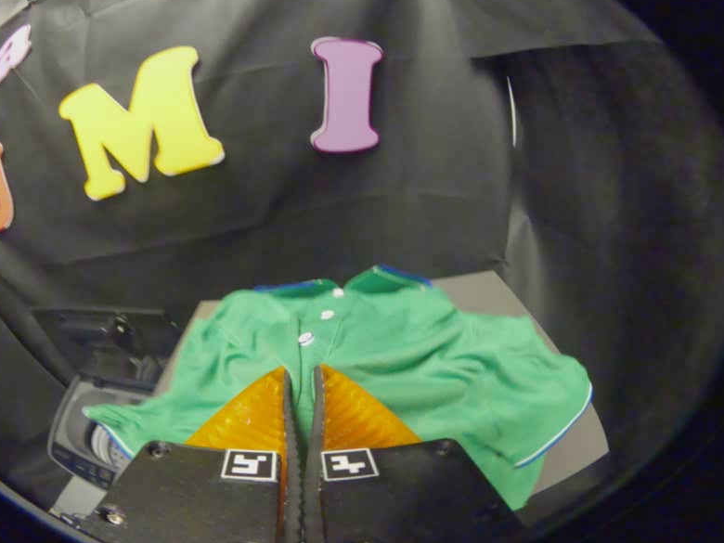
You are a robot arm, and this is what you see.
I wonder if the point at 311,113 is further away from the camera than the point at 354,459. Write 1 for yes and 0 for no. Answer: 1
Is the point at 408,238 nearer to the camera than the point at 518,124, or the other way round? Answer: The point at 518,124.
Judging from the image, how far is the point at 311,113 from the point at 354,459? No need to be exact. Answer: ~0.62 metres.
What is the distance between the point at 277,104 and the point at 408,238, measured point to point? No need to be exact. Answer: ~0.46 metres.
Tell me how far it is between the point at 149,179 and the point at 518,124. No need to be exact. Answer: ~0.81 metres.
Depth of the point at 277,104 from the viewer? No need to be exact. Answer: ~0.49 metres.
